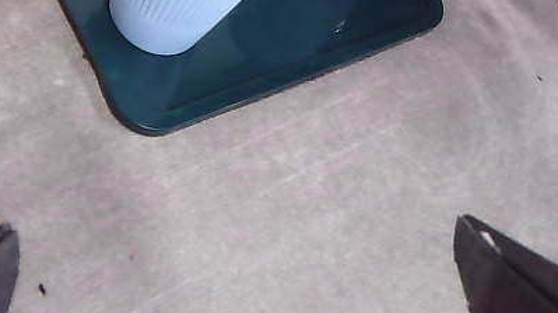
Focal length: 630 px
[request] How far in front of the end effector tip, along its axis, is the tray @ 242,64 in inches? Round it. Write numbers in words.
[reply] ten inches
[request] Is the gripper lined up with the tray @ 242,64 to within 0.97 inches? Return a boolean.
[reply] false
